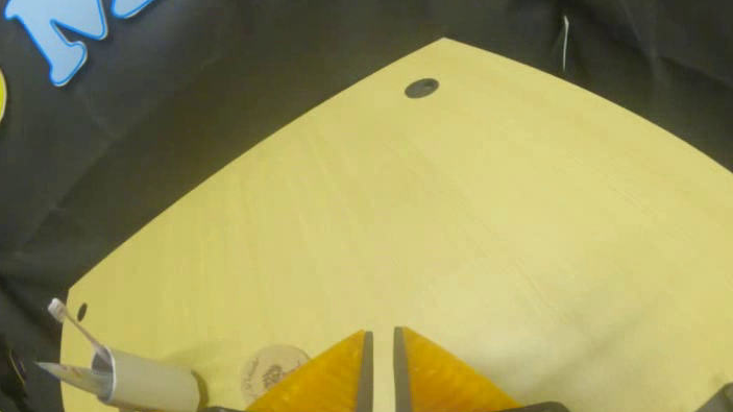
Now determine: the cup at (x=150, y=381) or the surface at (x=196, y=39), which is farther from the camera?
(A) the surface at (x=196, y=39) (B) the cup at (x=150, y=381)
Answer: A
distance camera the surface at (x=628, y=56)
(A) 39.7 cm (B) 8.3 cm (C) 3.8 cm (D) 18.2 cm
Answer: A
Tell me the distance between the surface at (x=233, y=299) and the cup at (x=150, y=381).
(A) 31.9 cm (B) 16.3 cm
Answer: B
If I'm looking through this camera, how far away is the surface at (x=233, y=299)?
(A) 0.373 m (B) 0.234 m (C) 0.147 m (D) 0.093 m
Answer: A
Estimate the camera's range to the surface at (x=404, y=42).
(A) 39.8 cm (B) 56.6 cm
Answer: B
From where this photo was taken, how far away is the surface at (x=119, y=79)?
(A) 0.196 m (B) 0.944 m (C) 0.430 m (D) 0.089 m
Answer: C
